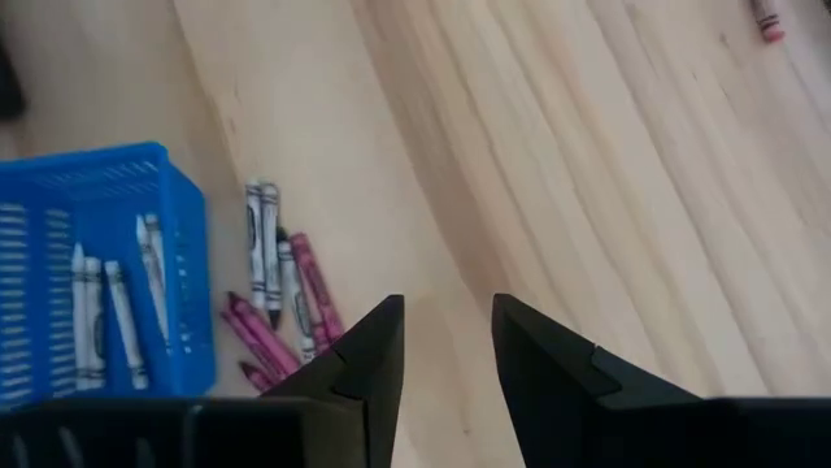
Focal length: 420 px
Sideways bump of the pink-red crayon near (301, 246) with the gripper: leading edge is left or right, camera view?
Left
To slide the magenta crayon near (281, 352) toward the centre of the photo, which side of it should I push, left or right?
Left
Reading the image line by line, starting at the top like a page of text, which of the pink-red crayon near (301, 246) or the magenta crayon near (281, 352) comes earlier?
The pink-red crayon
